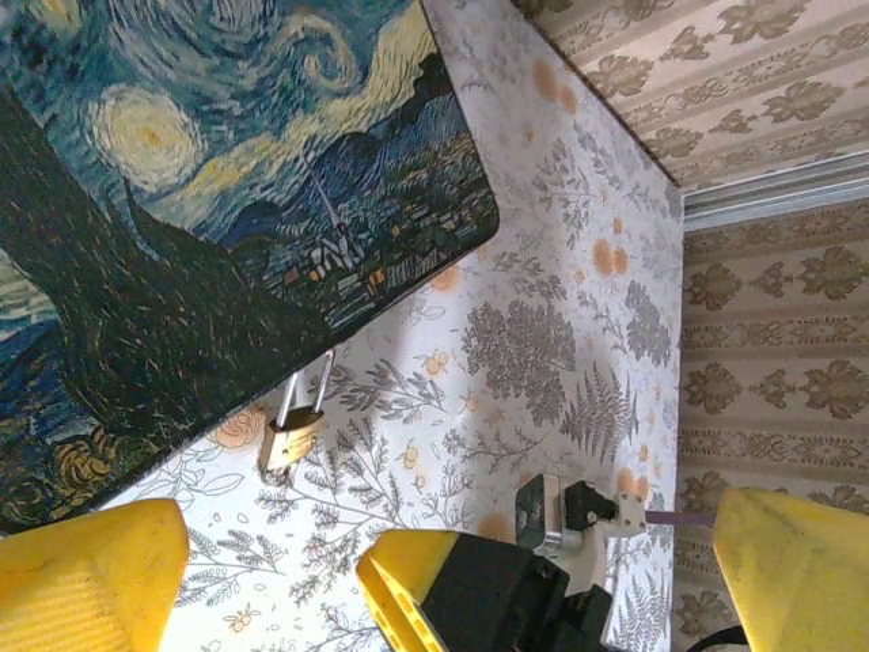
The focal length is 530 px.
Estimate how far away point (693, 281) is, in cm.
75.2
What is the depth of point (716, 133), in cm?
62.3
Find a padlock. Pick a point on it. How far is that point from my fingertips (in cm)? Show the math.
Where the fingertips would meet: pixel (449, 520), depth ≈ 9.4 cm
Padlock: pixel (293, 431), depth ≈ 25.1 cm
Ahead = object depth − fingertip depth = 25.1 − 9.4 = 15.7 cm
Right of the fingertips ≈ -7.1 cm
Down from the fingertips ≈ 1.5 cm
Distance = √(ahead² + right² + down²) = √(15.7² + (-7.1)² + 1.5²) = 17.3 cm
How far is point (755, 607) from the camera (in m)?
0.083
